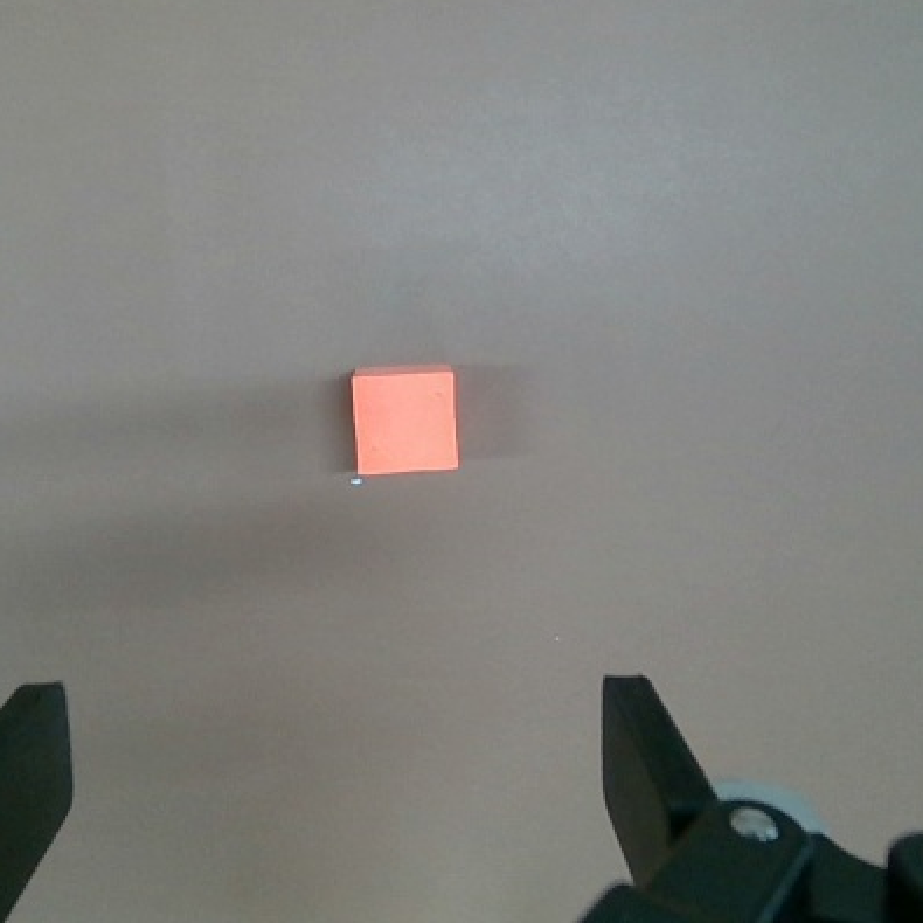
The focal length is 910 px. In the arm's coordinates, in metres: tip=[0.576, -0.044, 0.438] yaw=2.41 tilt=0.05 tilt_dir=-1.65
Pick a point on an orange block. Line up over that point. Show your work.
Orange block: pixel (407, 419)
Where the gripper would land: (391, 414)
Offset right in the picture ≈ 0.010 m
Offset up in the picture ≈ -0.003 m
Picture right, in the arm's axes = (cos(yaw), sin(yaw)) = (cos(2.41), sin(2.41)) = (-0.744, 0.668)
Picture up, in the arm's axes = (-sin(yaw), cos(yaw)) = (-0.668, -0.744)
Move = offset right × picture right + offset up × picture up = 0.010 × (-0.744, 0.668) + (-0.003) × (-0.668, -0.744) = (-0.005, 0.009) m
New position = tip + move = (0.576, -0.044) + (-0.005, 0.009) = (0.571, -0.035) m
Distance to move = √((-0.005)² + 0.009²) = 0.010 m
Lined up already (within 0.02 m)? 0.010 < 0.02, so yes
